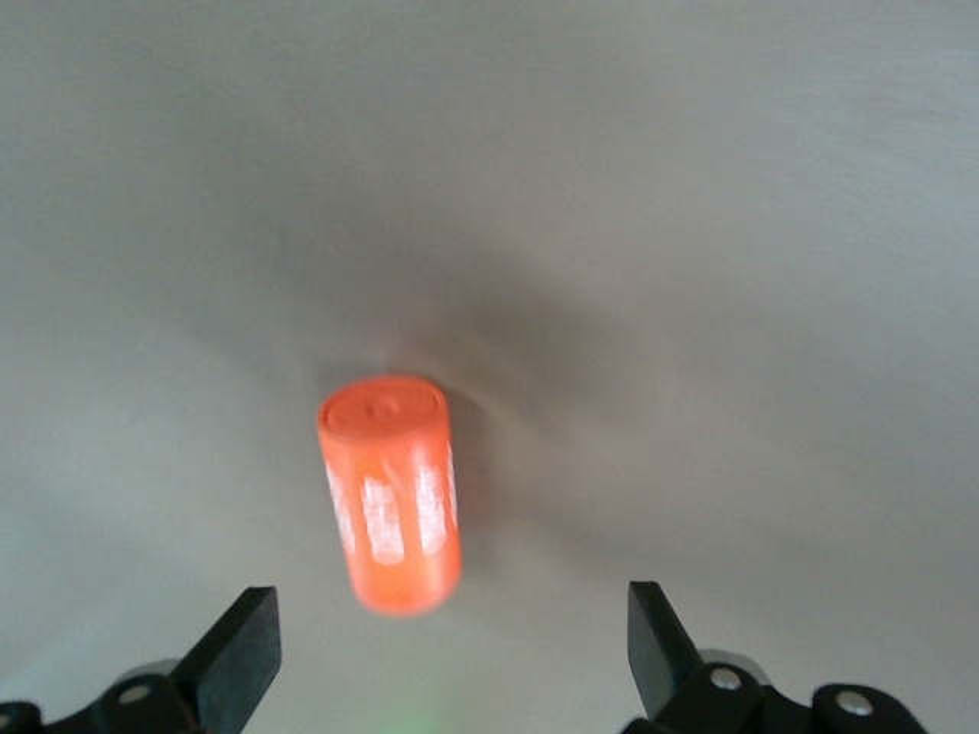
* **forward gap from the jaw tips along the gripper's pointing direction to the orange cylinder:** 1.7 inches
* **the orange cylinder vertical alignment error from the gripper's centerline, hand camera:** up 0.7 inches
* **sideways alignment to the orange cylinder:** left 1.0 inches
